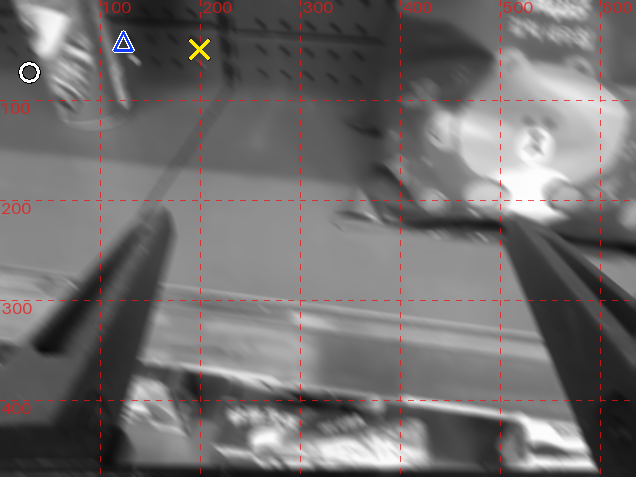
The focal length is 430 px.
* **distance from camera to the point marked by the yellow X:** 46 cm.
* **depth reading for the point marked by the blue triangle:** 46 cm.
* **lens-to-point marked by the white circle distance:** 49 cm.
